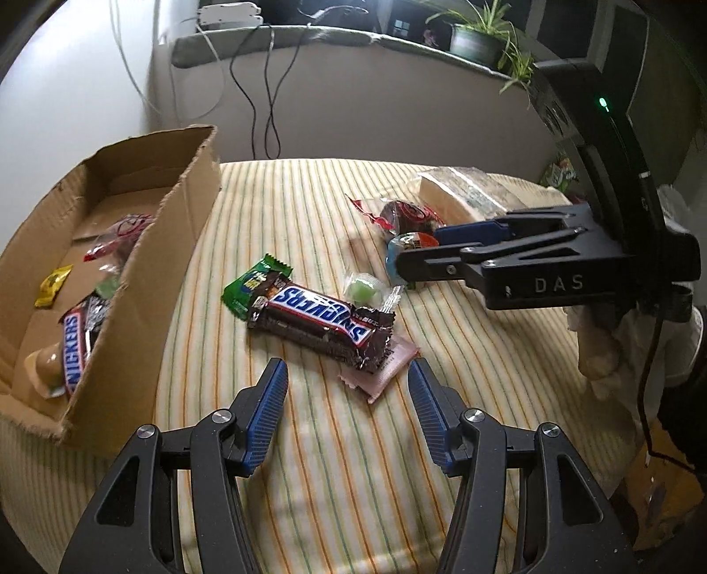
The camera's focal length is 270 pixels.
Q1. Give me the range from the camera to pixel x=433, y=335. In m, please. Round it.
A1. Maybe 0.16m.

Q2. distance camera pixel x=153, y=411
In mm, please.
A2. 102mm.

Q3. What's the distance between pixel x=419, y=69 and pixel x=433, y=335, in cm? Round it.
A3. That's roughly 61cm.

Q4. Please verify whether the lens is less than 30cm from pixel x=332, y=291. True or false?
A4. true

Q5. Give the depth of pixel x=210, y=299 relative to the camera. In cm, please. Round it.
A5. 15cm.

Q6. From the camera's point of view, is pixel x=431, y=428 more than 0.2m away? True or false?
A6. false

